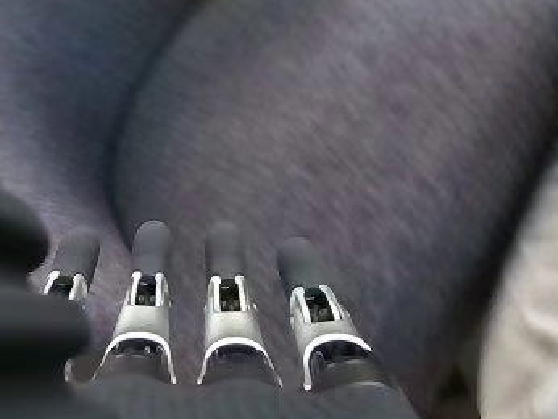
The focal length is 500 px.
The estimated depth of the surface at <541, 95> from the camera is 17.1 inches.
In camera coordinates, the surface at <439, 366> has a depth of 18.0 inches.
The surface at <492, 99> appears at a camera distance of 16.7 inches.
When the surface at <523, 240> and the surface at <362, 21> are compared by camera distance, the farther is the surface at <362, 21>.
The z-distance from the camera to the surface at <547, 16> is 16.7 inches.
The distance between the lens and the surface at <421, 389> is 17.8 inches.
